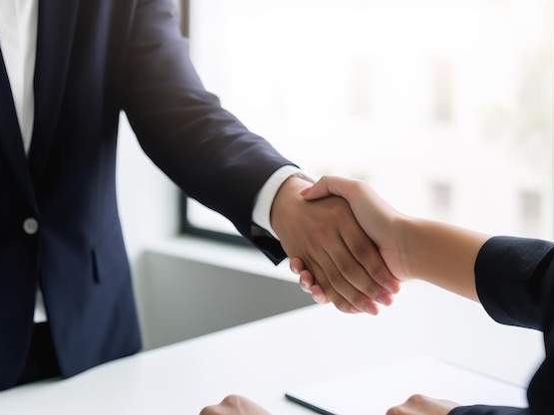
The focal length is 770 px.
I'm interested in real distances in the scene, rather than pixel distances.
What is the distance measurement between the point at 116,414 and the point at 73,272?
1.37ft

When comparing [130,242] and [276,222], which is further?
[130,242]

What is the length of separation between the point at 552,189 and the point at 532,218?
23 centimetres

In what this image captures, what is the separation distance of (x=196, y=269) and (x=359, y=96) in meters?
0.81

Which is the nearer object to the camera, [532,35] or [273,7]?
[532,35]

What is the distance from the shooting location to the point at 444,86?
2372 millimetres

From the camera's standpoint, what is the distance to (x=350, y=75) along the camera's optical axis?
2.54m

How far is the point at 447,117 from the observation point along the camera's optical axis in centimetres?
241

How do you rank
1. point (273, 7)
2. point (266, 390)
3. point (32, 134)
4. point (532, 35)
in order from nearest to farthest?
point (266, 390)
point (32, 134)
point (532, 35)
point (273, 7)

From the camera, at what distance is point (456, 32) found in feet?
7.38

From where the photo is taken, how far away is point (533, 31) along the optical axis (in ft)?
6.81

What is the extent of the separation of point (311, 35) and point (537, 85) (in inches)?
31.1

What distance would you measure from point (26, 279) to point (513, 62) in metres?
1.47

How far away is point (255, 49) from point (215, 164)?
148 cm

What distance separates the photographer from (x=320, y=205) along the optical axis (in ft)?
4.67

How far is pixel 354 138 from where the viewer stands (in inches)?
103

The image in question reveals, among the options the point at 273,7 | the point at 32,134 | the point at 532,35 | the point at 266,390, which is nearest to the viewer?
the point at 266,390

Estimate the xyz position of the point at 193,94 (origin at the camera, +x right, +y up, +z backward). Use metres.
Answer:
(-0.17, 0.23, -1.54)

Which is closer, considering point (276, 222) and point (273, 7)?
point (276, 222)

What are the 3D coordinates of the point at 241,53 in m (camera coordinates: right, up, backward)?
(-0.13, 0.57, -2.87)

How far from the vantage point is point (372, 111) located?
2536 mm

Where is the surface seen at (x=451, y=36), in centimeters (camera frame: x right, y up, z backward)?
(51, 50, -226)

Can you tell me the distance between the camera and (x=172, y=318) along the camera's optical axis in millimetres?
2783
